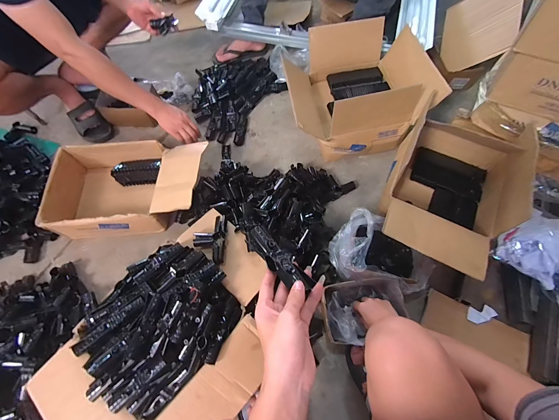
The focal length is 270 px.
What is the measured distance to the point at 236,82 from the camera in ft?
3.565

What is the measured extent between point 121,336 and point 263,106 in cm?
90.4

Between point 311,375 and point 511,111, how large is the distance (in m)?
0.847

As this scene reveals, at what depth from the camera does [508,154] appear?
78.6 centimetres

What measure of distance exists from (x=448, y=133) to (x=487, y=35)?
409 mm

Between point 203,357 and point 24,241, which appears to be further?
point 24,241

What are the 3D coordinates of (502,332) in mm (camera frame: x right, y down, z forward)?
(611, 336, 747)

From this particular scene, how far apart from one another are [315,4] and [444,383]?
155.6 centimetres

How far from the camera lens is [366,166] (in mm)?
978

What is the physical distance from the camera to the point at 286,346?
30.4cm

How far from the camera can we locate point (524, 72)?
64.9 centimetres

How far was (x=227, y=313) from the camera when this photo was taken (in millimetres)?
638

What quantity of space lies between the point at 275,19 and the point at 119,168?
1.136 m

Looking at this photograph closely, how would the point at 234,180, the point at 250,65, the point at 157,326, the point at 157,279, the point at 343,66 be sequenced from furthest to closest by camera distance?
the point at 250,65 → the point at 343,66 → the point at 234,180 → the point at 157,279 → the point at 157,326

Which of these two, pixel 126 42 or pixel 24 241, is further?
pixel 126 42

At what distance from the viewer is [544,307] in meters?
0.737

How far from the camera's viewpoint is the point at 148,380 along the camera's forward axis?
0.553 meters

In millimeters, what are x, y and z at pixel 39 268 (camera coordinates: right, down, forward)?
(-760, 184, 864)

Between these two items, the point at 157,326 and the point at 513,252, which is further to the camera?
the point at 513,252

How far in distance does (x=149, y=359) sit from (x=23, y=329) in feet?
1.397

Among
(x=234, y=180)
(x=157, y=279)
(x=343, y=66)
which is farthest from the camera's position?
(x=343, y=66)

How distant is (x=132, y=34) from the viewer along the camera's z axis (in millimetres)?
1215

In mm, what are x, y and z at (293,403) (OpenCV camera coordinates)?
(16, 208, 294)
